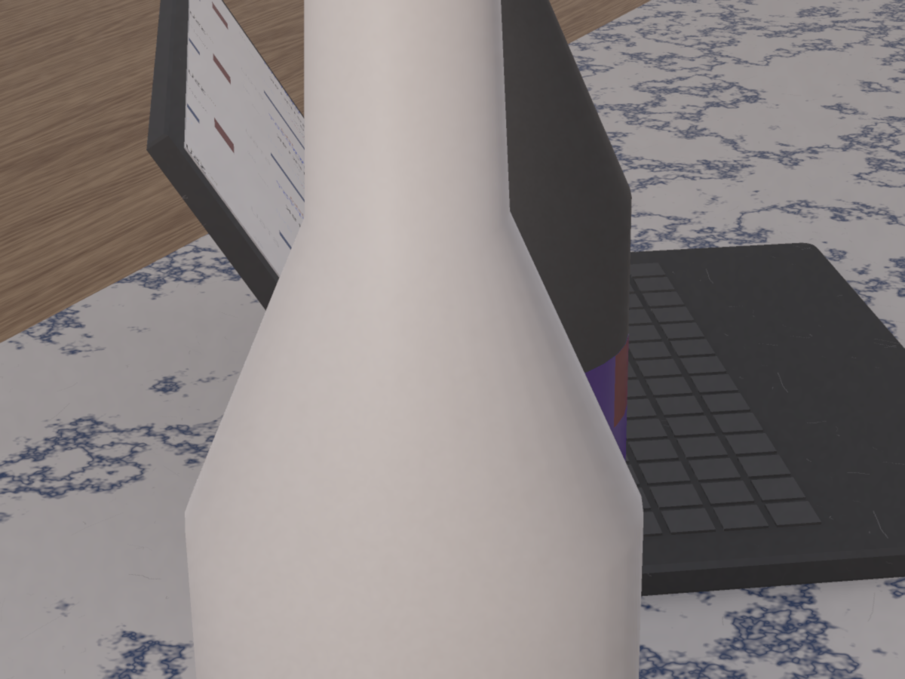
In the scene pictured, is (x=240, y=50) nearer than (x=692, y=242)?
Yes

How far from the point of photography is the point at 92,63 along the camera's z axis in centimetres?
387.7

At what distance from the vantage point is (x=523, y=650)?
28.9 cm

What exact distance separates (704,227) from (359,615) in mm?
735

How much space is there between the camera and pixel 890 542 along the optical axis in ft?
2.164

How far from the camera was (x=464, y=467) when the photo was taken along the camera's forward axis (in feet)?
0.931

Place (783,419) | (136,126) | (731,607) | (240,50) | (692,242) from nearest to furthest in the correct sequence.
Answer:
(731,607) < (783,419) < (240,50) < (692,242) < (136,126)

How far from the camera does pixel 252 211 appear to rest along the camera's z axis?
619mm

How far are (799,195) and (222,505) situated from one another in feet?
2.578

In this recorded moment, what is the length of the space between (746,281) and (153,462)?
301 mm

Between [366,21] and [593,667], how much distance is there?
107 millimetres

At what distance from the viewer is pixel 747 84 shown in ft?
4.111

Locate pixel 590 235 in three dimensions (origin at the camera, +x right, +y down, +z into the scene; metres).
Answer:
(0.032, -0.024, 0.442)

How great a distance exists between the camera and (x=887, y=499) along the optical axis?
689 mm

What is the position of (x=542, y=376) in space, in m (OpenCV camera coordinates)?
(0.014, 0.006, 0.292)

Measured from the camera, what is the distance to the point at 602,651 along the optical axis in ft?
0.988

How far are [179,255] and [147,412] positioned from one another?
0.620 feet

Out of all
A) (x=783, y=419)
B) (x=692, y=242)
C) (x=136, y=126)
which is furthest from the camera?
(x=136, y=126)

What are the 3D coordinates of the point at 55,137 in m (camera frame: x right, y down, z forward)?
(-0.708, -0.360, 3.399)

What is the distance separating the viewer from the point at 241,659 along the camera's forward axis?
0.298 metres

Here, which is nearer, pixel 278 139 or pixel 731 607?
pixel 731 607

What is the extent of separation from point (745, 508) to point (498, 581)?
410 mm

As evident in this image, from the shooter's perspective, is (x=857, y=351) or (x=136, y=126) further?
(x=136, y=126)
